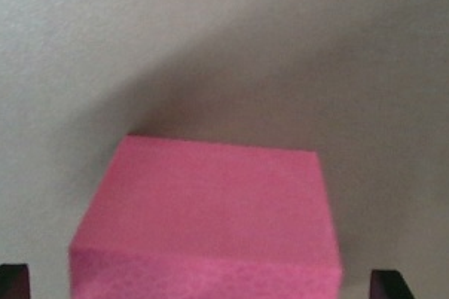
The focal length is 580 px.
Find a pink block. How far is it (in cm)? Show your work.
Location: (202, 298)
Edges: (70, 284), (339, 284)
Apparent span = 339 - 70 = 269 px
True span: about 6.0 cm
Distance from the camera = focal length * true span / apparent span = 580 * 6.0 / 269 = 12.9 cm
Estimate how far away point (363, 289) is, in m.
0.201
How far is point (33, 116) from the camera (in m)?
0.180
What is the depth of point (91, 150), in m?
0.184
